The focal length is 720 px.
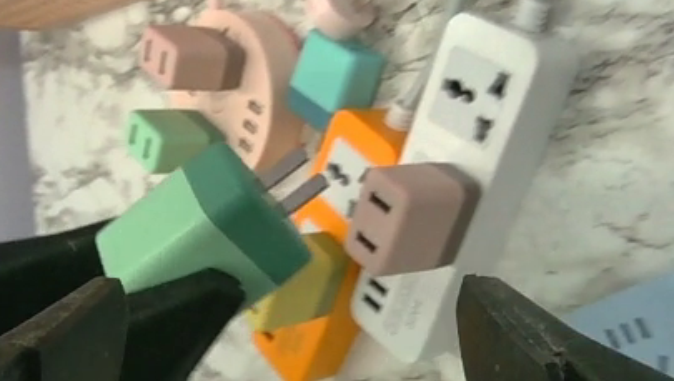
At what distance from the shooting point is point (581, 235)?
0.986 ft

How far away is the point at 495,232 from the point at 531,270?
24 mm

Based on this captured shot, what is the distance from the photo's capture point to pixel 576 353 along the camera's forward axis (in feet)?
0.33

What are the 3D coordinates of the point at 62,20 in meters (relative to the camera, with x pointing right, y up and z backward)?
(-0.239, 0.148, -0.625)

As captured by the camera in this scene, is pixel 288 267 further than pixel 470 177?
No

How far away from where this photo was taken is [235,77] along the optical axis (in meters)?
0.41

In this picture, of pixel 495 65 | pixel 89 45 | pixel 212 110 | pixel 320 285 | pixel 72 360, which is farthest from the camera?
pixel 89 45

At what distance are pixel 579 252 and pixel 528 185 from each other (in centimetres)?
3.6

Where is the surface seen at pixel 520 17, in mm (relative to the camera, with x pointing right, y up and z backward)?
(75, 70, -296)

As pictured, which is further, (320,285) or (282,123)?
(282,123)

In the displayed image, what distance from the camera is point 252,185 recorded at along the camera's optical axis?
0.19m

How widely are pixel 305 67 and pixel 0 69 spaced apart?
1.702 feet

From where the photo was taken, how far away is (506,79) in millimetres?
287

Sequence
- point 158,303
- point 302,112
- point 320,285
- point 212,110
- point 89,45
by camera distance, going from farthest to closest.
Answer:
point 89,45, point 212,110, point 302,112, point 320,285, point 158,303

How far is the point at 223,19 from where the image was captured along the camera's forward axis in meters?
0.42

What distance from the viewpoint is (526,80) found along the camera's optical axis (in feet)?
0.92

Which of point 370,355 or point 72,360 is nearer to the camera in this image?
point 72,360

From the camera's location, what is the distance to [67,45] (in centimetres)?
65.7

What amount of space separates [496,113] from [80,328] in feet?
0.69

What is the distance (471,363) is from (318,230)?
0.24 m

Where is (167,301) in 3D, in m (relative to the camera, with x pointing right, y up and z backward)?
(-0.043, -0.028, -0.183)

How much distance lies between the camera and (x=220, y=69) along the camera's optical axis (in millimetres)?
402
